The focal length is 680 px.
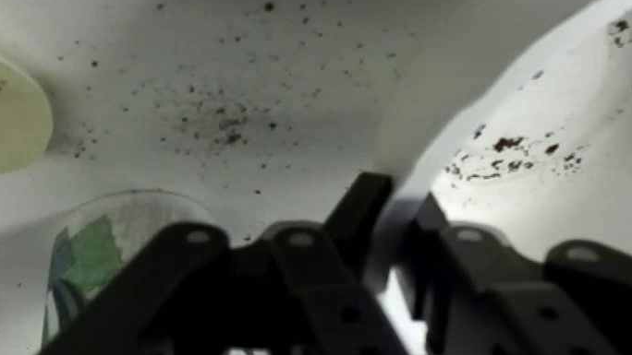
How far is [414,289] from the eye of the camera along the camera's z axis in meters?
0.15

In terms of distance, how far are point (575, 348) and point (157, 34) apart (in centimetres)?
12.9

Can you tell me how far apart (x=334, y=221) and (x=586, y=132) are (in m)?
0.12

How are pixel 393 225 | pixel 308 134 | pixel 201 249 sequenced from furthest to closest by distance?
1. pixel 308 134
2. pixel 393 225
3. pixel 201 249

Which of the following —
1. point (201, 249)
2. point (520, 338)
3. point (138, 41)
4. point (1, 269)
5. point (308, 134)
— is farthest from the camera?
point (1, 269)

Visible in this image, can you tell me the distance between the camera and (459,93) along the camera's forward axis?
13.9 centimetres

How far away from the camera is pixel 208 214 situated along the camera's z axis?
250mm

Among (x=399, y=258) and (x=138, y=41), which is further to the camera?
(x=138, y=41)

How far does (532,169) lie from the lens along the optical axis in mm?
231

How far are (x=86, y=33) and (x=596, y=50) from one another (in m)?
0.15

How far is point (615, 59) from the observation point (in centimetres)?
20.9

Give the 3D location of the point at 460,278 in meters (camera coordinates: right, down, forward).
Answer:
(0.025, 0.017, 0.121)

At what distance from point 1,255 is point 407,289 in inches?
6.39

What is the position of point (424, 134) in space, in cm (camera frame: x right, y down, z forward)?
(2.2, -0.9, 14.4)

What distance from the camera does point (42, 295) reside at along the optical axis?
0.893 feet

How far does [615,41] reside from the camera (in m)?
0.20

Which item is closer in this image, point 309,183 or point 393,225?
point 393,225

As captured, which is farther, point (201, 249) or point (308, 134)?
point (308, 134)

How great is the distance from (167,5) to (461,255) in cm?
9.8

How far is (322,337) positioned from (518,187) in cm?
15.7

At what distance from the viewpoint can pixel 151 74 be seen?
7.42 inches

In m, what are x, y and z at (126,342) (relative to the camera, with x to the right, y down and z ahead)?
(-0.027, 0.024, 0.097)

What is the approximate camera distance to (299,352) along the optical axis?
0.345 feet
